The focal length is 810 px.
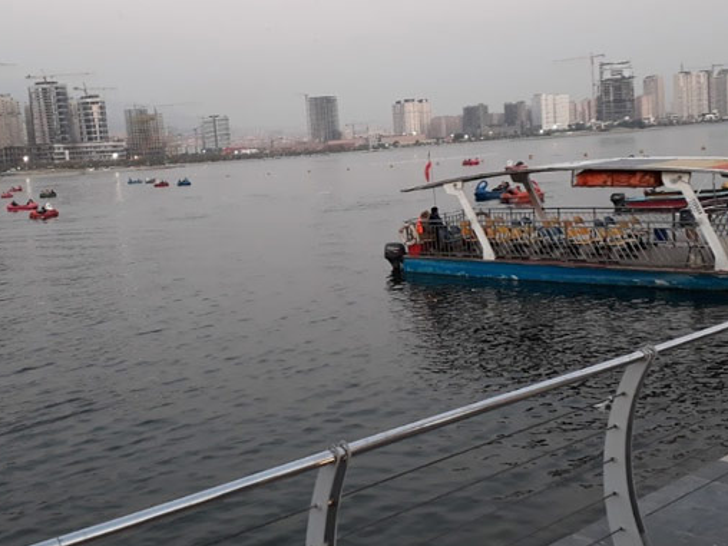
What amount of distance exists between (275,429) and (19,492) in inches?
186

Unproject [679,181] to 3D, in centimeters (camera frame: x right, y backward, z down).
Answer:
(922, -2416, -270)

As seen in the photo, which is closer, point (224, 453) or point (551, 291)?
point (224, 453)

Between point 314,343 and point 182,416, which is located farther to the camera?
point 314,343

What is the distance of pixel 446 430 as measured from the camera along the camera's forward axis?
15469mm

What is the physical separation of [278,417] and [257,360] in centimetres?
507

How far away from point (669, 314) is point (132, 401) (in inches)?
569

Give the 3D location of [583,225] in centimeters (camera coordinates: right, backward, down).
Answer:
(769, -2887, -167)

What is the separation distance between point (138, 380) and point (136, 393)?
3.77 ft

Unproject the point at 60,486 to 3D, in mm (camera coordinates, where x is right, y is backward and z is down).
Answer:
(-5110, -13676, 3595)

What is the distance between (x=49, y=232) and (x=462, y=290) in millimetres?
45085

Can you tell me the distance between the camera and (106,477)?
13.9 m

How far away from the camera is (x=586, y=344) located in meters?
20.6

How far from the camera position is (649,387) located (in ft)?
53.6

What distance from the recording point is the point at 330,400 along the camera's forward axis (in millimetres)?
17558

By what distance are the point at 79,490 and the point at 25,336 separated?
14471 mm

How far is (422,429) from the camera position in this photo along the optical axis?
344cm

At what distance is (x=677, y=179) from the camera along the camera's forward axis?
2425 centimetres

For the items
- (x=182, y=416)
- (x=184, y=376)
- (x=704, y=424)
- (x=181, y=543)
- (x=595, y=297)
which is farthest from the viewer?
(x=595, y=297)

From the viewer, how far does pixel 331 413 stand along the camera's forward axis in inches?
655

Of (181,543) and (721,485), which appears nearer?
(721,485)

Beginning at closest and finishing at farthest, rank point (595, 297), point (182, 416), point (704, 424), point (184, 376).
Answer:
point (704, 424) → point (182, 416) → point (184, 376) → point (595, 297)

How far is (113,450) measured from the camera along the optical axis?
599 inches
